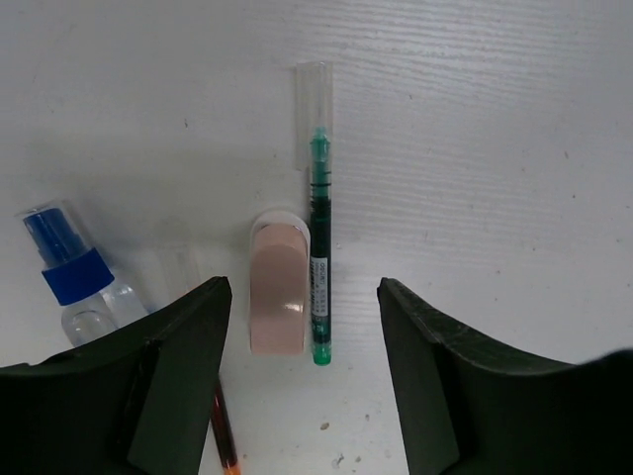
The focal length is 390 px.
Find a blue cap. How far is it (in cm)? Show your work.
Location: (75, 272)
Endpoints: (38, 210), (89, 295)
Size in pixels = sqrt((89 - 38)^2 + (295 - 210)^2) = 99 px
Real size: about 3.9 cm
Distance = focal length * real size / size in pixels = 390 * 3.9 / 99 = 15.4 cm
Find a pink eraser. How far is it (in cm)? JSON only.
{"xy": [280, 242], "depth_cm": 14.3}
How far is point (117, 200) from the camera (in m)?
0.171
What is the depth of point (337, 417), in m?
0.216
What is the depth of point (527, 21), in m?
0.161
